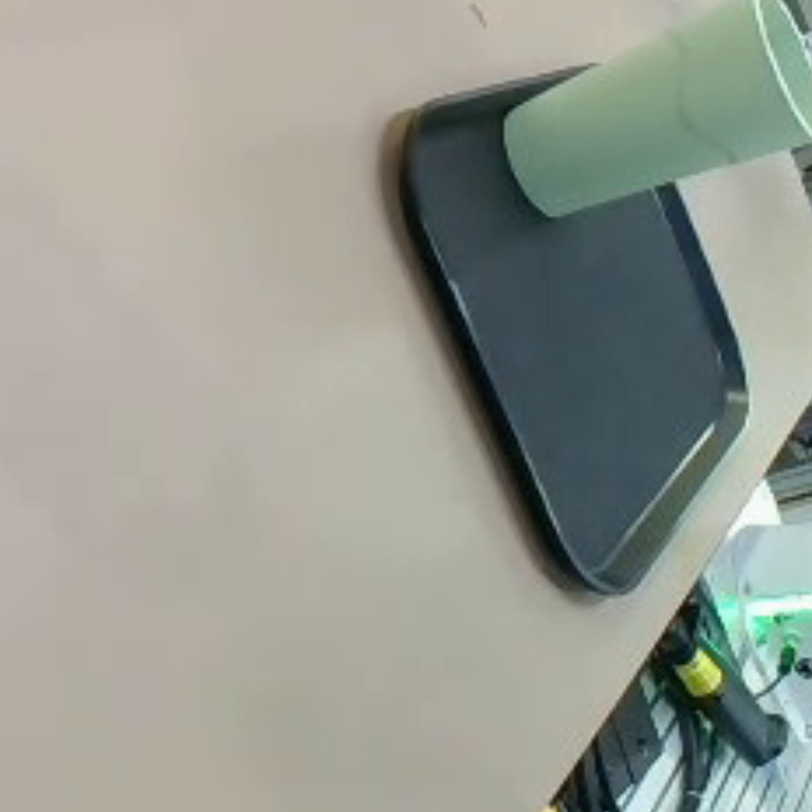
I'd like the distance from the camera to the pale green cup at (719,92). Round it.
The pale green cup at (719,92) lies at roughly 0.58 meters from the camera.
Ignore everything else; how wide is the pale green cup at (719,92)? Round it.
The estimated width of the pale green cup at (719,92) is 0.07 meters.
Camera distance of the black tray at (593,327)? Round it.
Looking through the camera, the black tray at (593,327) is about 0.71 meters away.
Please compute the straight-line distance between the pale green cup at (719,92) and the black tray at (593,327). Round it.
Straight-line distance, the pale green cup at (719,92) to the black tray at (593,327): 0.17 meters.
